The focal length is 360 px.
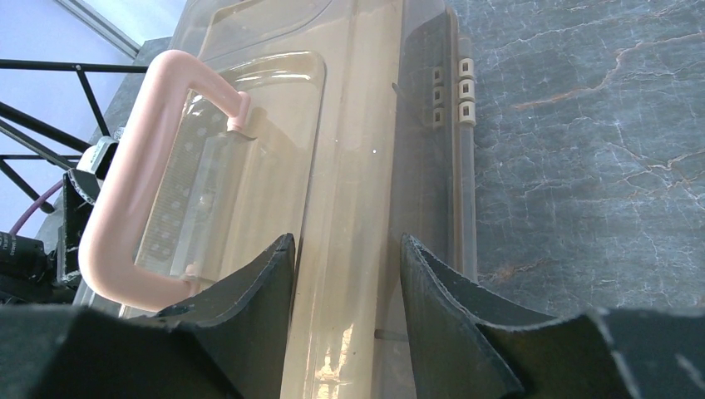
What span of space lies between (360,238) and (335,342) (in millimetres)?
43

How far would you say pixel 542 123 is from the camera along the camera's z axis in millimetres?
333

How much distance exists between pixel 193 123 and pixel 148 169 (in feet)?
0.27

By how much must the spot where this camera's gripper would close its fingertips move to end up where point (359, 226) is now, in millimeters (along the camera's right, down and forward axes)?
(5, -6, 6)

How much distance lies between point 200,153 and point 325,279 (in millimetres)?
122

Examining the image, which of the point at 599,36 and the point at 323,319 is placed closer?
the point at 323,319

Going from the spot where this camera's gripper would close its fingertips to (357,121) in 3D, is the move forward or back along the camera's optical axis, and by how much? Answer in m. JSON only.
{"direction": "forward", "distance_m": 0.027}

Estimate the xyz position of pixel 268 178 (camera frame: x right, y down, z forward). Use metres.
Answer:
(-0.046, -0.013, 0.204)

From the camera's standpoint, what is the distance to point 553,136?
323 millimetres

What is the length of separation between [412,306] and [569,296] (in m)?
0.23

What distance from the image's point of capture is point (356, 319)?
140mm

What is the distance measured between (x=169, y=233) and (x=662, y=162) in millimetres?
359

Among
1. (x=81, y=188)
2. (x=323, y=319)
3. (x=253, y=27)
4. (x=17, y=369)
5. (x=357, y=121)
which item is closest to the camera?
(x=17, y=369)

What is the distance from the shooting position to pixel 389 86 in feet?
0.59

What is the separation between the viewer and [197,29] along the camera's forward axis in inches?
10.21

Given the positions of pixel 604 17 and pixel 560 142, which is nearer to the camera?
pixel 560 142

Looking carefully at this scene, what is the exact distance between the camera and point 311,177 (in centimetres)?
17.6

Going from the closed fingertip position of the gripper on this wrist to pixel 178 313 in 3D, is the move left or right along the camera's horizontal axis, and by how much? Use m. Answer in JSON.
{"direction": "left", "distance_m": 0.034}

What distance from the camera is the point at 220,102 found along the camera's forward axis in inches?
7.56

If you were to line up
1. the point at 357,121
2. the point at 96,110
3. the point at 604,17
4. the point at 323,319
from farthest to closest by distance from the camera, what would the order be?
1. the point at 96,110
2. the point at 604,17
3. the point at 357,121
4. the point at 323,319

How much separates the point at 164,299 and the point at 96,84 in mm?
752

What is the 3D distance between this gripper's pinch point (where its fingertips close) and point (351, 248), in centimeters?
0.5

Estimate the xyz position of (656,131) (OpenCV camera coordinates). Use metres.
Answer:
(0.248, -0.056, 0.289)

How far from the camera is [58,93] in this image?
0.73m

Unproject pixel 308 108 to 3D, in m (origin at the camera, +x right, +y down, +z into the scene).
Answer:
(-0.024, -0.053, 0.204)

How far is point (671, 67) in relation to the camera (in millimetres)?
301

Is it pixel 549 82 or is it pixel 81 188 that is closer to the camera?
pixel 81 188
